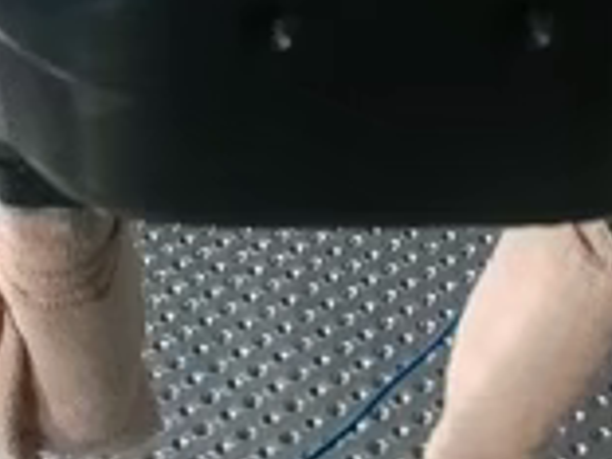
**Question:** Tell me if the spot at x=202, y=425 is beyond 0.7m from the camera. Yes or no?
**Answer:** No.

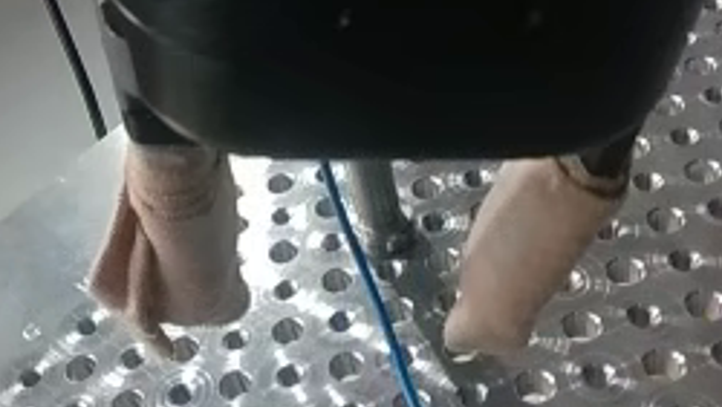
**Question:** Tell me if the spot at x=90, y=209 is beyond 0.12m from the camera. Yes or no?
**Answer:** Yes.

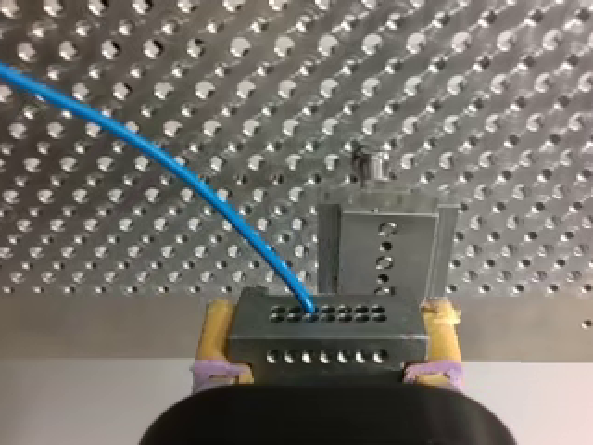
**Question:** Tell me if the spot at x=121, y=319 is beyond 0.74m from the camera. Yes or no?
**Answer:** No.

